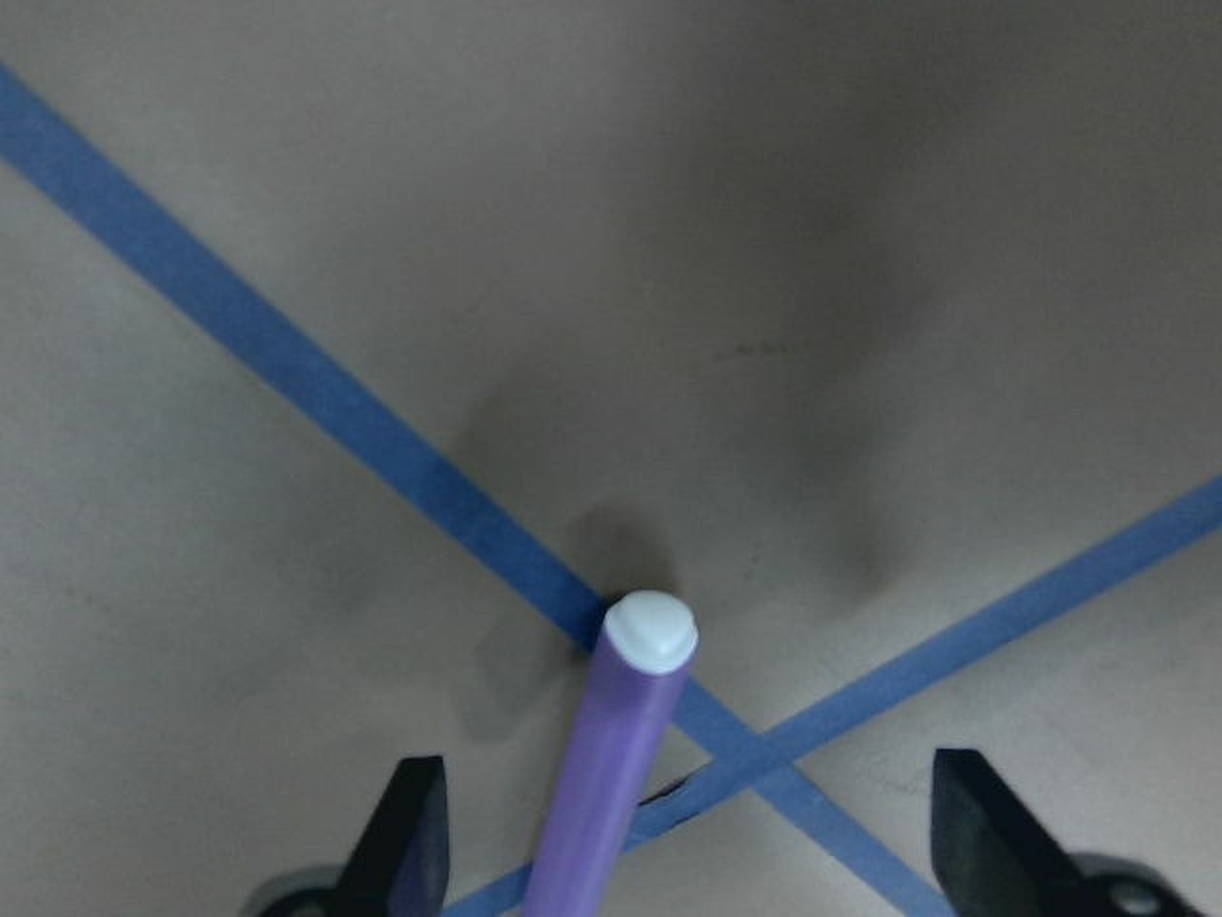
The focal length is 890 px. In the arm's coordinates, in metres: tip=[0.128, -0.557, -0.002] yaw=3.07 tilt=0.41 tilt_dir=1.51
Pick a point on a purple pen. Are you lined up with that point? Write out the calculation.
Purple pen: at (646, 640)
Where the gripper would land: (680, 736)
Error right in the picture ~ -0.007 m
Error up in the picture ~ 0.036 m
Picture right, in the arm's axes = (cos(yaw), sin(yaw)) = (cos(3.07), sin(3.07)) = (-0.997, 0.072)
Picture up, in the arm's axes = (-sin(yaw), cos(yaw)) = (-0.072, -0.997)
Move = error right * picture right + error up * picture up = -0.007 * (-0.997, 0.072) + 0.036 * (-0.072, -0.997) = (0.004, -0.036) m
Goal = tip + move = (0.128, -0.557) + (0.004, -0.036) = (0.132, -0.593) m
Distance to move = sqrt(0.004**2 + (-0.036)**2) = 0.036 m
Lined up (within 0.02 m)? 0.036 >= 0.02, so no
